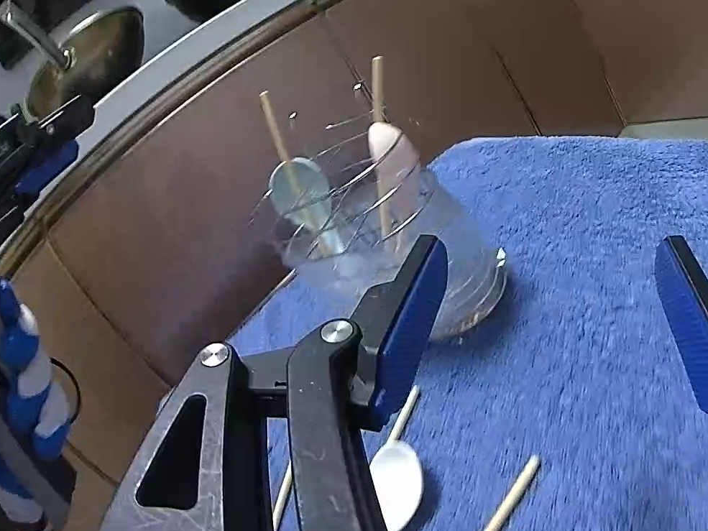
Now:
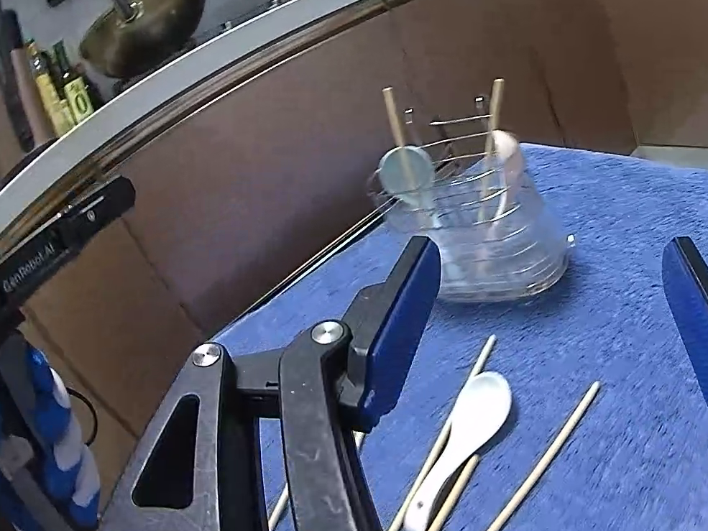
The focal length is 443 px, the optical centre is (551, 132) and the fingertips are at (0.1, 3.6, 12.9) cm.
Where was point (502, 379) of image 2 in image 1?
[411, 451]
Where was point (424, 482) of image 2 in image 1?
out of view
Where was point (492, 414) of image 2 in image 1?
[404, 497]
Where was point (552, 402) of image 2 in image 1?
[482, 481]
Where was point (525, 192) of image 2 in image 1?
[423, 198]
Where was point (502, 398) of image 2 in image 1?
[412, 476]
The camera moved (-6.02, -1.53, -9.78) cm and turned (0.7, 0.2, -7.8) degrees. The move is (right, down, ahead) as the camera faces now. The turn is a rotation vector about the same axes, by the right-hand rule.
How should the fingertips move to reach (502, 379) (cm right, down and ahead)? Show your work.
Match in image 1: (411, 451)
Lens distortion: too large to triangulate
Estimated depth ~ 27.3 cm
Right of the camera ~ -3.5 cm
Down from the camera ~ 17.3 cm
Offset = (right, down, depth) - fingertips = (-3.5, 17.3, 27.3) - (0.1, 3.6, 12.9) = (-3.6, 13.7, 14.4) cm
Between the fingers? no
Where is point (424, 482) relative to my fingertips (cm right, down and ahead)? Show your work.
Match in image 1: out of view, so can't triangulate
Estimated depth ~ 21.2 cm
Right of the camera ~ -8.3 cm
Down from the camera ~ 22.8 cm
Offset = (right, down, depth) - fingertips = (-8.3, 22.8, 21.2) - (0.1, 3.6, 12.9) = (-8.4, 19.2, 8.3) cm
Between the fingers? no
